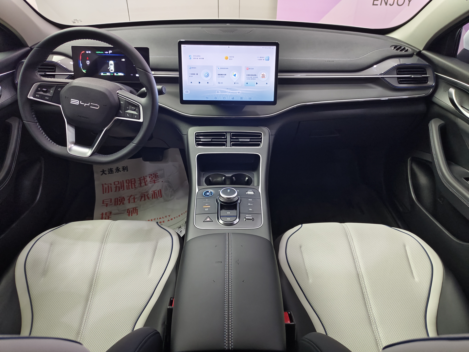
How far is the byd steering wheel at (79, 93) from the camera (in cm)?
89.7
